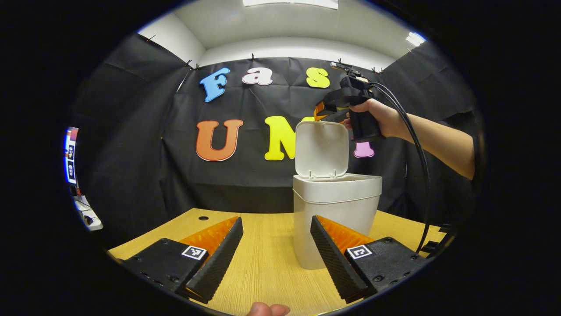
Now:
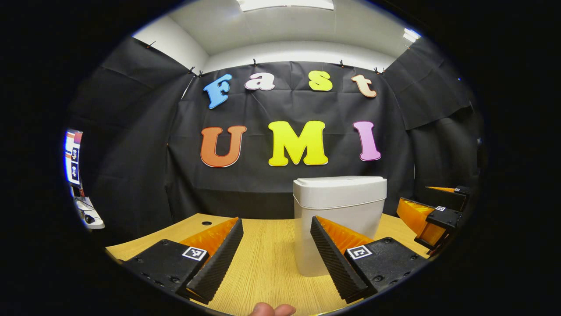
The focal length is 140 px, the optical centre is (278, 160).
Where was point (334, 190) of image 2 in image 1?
[336, 185]
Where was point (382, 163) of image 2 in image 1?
[375, 160]
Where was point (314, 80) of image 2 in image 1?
[312, 77]
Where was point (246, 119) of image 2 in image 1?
[242, 113]
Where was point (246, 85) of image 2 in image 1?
[243, 79]
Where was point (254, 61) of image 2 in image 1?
[252, 56]
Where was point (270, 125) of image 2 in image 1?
[266, 120]
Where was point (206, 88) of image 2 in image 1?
[202, 82]
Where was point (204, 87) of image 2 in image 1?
[200, 80]
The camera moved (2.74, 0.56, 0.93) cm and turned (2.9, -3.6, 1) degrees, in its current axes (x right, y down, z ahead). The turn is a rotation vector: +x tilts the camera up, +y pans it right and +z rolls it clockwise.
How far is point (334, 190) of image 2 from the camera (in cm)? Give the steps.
In image 1: (336, 185)
Lens distortion: too large to triangulate
Estimated depth ≈ 21.5 cm
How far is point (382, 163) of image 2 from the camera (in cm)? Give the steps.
In image 1: (375, 160)
Lens distortion: too large to triangulate
Estimated depth ≈ 74.0 cm
